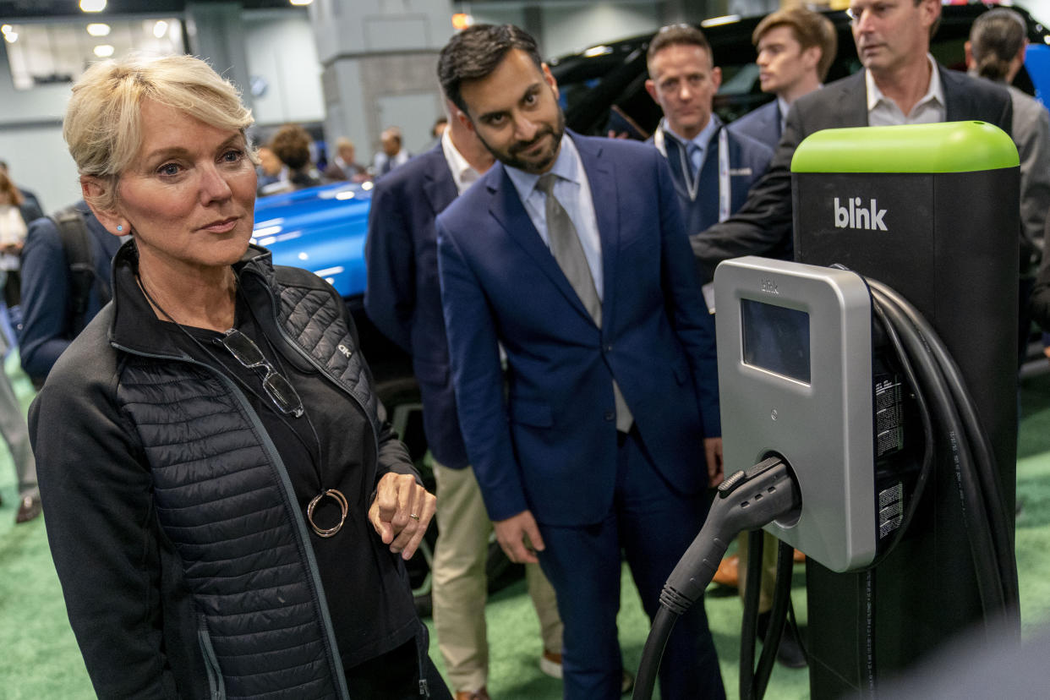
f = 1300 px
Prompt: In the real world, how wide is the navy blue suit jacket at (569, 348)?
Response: 0.45 m

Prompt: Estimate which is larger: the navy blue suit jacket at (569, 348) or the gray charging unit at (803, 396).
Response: The navy blue suit jacket

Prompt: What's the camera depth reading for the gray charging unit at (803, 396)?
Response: 1.55 m

